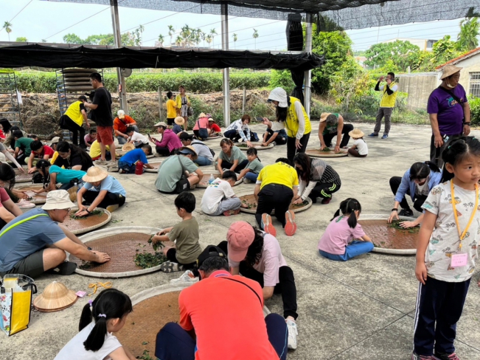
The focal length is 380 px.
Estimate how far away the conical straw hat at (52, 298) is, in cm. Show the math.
Endpoints: (34, 298), (77, 298)
True span ~ 37.4 cm
Apparent span = 77 - 34 = 43 px
Distance from the camera = focal length * true span / apparent span = 380 * 37.4 / 43 = 330.5 cm
